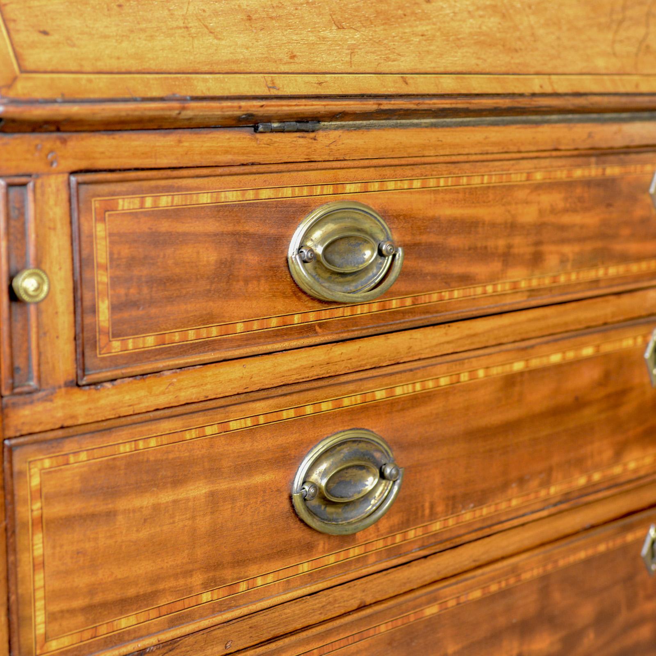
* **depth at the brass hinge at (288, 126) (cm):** 76.1
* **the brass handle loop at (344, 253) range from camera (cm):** 79.7
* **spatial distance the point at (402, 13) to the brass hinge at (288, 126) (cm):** 12.3
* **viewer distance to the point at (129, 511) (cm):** 75.3
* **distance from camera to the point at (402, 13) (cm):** 81.2
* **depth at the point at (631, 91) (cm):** 91.0
